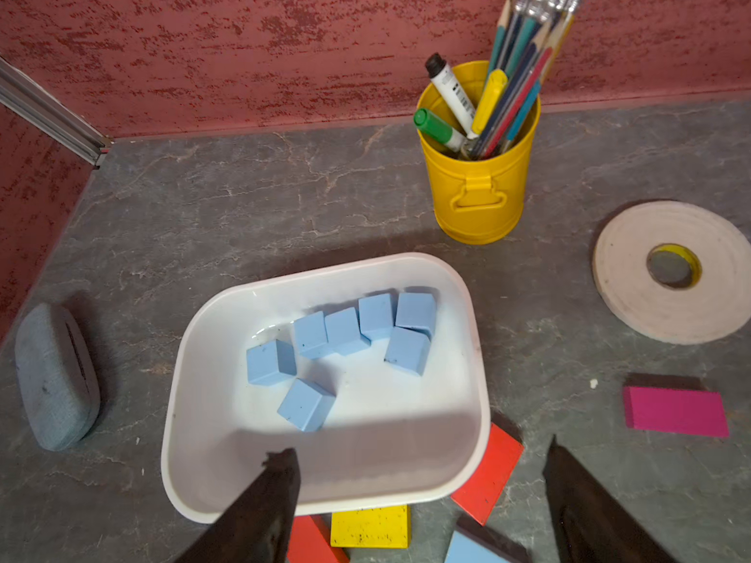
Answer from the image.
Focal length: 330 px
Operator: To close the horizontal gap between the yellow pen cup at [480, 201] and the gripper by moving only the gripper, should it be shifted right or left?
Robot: right
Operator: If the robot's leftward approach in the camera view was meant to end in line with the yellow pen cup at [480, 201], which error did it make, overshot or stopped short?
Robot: overshot
